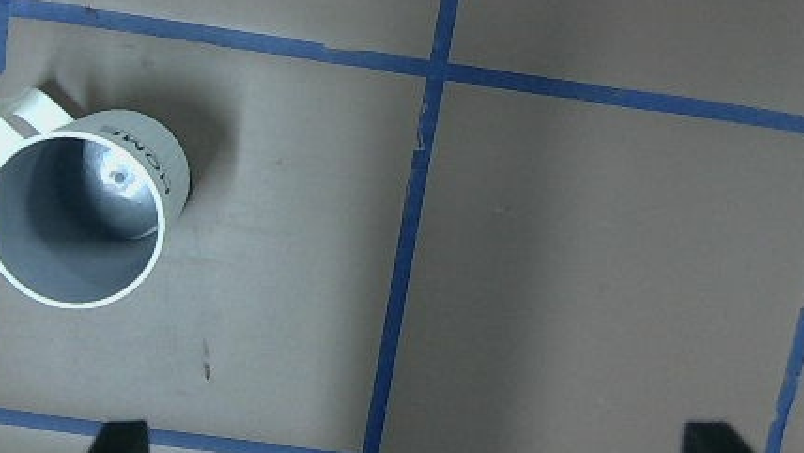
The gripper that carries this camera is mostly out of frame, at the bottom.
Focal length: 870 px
Still short of the cup after the jaws advance 9.8 inches straight ahead?
[A] No
[B] Yes
B
Looking at the image, does the cup sit to the right of the end effector?
[A] No
[B] Yes
A
